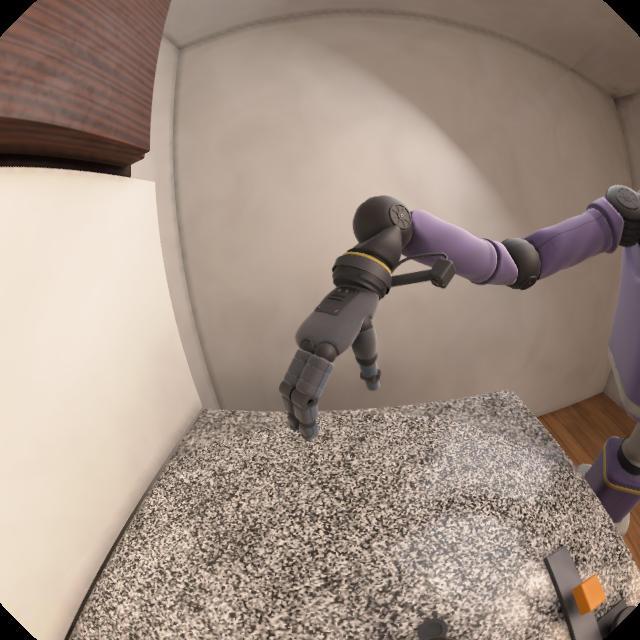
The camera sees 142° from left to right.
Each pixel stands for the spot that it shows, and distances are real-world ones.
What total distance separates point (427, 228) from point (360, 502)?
16.37 inches

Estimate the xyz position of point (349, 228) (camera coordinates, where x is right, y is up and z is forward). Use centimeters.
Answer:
(13.5, 41.8, 112.0)

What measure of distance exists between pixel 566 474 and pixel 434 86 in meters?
1.582

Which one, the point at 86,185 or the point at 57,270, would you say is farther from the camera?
the point at 86,185

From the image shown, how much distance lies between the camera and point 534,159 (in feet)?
2.890

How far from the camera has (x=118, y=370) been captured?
0.357 meters

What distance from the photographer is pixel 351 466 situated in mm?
425

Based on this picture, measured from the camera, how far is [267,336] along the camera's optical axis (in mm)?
1322

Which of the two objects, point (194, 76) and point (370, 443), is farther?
point (194, 76)

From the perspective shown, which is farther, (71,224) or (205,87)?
(205,87)

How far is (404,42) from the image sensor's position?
0.734 metres

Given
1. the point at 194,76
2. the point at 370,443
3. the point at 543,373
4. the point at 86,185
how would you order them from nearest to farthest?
the point at 86,185, the point at 370,443, the point at 194,76, the point at 543,373

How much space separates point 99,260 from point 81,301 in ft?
0.267

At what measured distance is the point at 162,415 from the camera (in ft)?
1.519

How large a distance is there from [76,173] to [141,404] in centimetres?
44.1

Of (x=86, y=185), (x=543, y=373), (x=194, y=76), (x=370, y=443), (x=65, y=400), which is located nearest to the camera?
(x=65, y=400)

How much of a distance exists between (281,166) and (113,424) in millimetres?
1162

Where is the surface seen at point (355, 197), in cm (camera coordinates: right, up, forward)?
(16.1, 55.6, 107.1)

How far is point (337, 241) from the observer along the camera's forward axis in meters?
1.144

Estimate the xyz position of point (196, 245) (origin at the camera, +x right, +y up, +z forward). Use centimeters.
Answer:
(-63.6, 38.4, 118.5)

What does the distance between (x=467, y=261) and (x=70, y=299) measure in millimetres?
579

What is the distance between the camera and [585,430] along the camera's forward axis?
3.531ft

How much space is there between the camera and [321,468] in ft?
1.402
